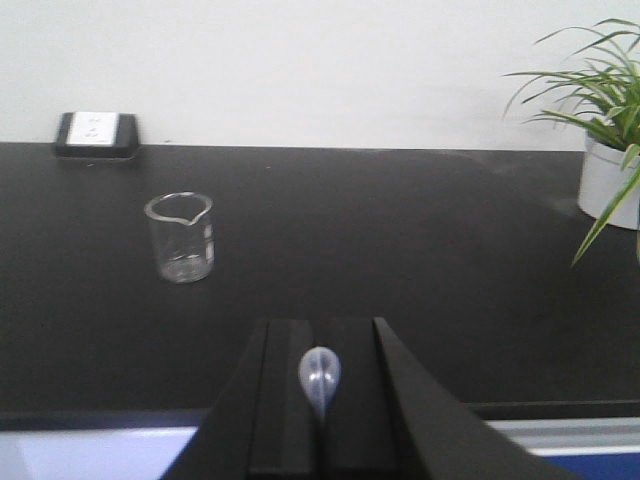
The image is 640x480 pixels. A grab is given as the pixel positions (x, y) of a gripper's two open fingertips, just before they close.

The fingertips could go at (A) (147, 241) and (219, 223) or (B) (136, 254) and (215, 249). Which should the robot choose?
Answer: A

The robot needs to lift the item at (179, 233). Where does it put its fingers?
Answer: [[141, 231], [218, 223]]

